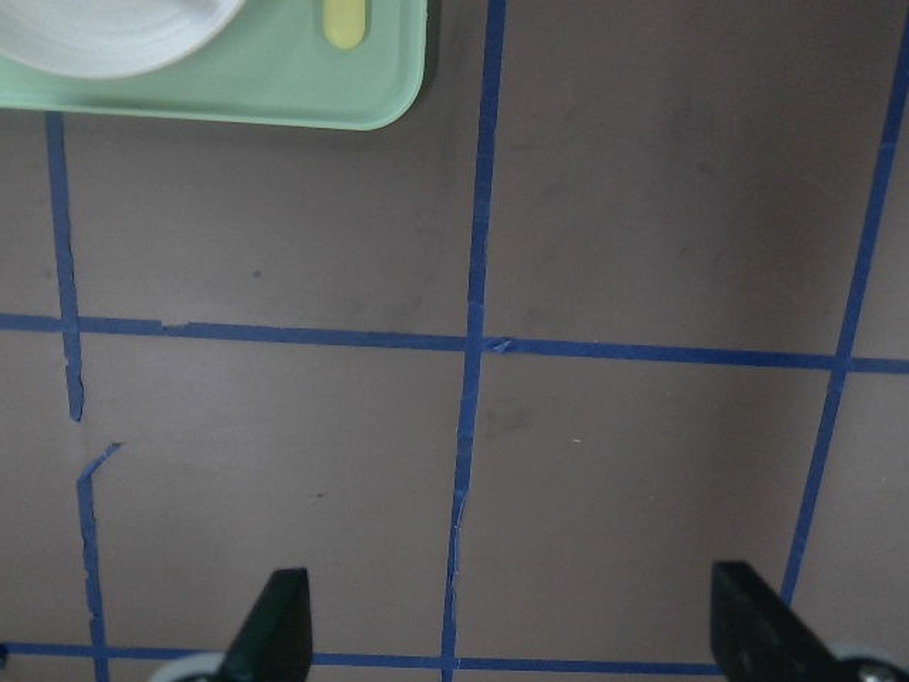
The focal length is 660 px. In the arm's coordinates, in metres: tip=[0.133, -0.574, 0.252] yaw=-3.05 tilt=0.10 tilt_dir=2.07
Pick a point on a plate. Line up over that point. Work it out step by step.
Plate: pixel (77, 39)
Where the gripper would land: (462, 355)
Gap right in the image: about -0.200 m
Gap up in the image: about 0.182 m
Image right, in the arm's axes = (cos(yaw), sin(yaw)) = (cos(-3.05), sin(-3.05)) = (-0.996, -0.091)
Image up, in the arm's axes = (-sin(yaw), cos(yaw)) = (0.091, -0.996)
Move = gap right * image right + gap up * image up = -0.200 * (-0.996, -0.091) + 0.182 * (0.091, -0.996) = (0.216, -0.163) m
Target = tip + move = (0.133, -0.574) + (0.216, -0.163) = (0.349, -0.737) m
Distance to move = sqrt(0.216^2 + (-0.163)^2) = 0.271 m
Lined up before moving (within 0.02 m)? 0.271 >= 0.02, so no
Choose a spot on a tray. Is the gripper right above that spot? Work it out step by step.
Tray: pixel (270, 70)
Where the gripper would land: (462, 355)
Gap right in the image: about -0.101 m
Gap up in the image: about 0.165 m
Image right, in the arm's axes = (cos(yaw), sin(yaw)) = (cos(-3.05), sin(-3.05)) = (-0.996, -0.091)
Image up, in the arm's axes = (-sin(yaw), cos(yaw)) = (0.091, -0.996)
Move = gap right * image right + gap up * image up = -0.101 * (-0.996, -0.091) + 0.165 * (0.091, -0.996) = (0.116, -0.155) m
Target = tip + move = (0.133, -0.574) + (0.116, -0.155) = (0.249, -0.729) m
Distance to move = sqrt(0.116^2 + (-0.155)^2) = 0.194 m
Lined up (within 0.02 m)? 0.194 >= 0.02, so no
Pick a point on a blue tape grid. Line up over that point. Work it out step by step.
Blue tape grid: pixel (71, 326)
Where the gripper would land: (462, 355)
Gap right in the image: about -0.236 m
Gap up in the image: about 0.026 m
Image right, in the arm's axes = (cos(yaw), sin(yaw)) = (cos(-3.05), sin(-3.05)) = (-0.996, -0.091)
Image up, in the arm's axes = (-sin(yaw), cos(yaw)) = (0.091, -0.996)
Move = gap right * image right + gap up * image up = -0.236 * (-0.996, -0.091) + 0.026 * (0.091, -0.996) = (0.237, -0.004) m
Target = tip + move = (0.133, -0.574) + (0.237, -0.004) = (0.370, -0.578) m
Distance to move = sqrt(0.237^2 + (-0.004)^2) = 0.237 m
Lined up before moving (within 0.02 m)? 0.237 >= 0.02, so no
